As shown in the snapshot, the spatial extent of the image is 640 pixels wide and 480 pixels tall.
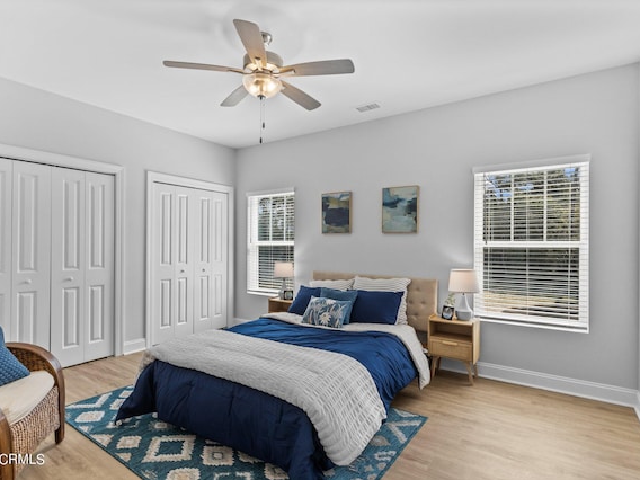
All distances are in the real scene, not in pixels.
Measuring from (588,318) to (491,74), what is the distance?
2322 mm

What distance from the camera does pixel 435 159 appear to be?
4.16m

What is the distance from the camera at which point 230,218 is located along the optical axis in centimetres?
574

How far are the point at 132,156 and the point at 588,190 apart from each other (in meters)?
4.79

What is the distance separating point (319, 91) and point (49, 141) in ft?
9.18

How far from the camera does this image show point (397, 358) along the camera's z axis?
3.07 m

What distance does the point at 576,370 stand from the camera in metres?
3.44

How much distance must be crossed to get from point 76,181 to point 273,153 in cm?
256

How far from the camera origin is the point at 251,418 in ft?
7.20

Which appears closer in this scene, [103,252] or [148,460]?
[148,460]

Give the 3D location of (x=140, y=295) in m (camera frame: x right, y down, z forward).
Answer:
(-2.23, 0.69, 4.53)

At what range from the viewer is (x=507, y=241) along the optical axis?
3.75 metres

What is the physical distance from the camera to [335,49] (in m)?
2.93

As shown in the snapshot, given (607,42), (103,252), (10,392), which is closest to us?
(10,392)

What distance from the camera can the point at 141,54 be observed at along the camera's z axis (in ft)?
9.70

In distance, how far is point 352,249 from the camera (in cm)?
474

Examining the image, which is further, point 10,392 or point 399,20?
point 399,20

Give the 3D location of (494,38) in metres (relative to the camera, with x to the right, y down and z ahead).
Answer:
(1.30, -1.50, 2.85)

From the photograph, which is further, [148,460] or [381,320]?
[381,320]

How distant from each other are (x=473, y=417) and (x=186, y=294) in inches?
149

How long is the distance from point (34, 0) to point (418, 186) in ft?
12.0

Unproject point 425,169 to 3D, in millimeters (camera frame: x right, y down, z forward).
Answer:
(1170, -788, 4224)

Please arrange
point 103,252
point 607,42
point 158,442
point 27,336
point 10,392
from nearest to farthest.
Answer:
point 10,392
point 158,442
point 607,42
point 27,336
point 103,252
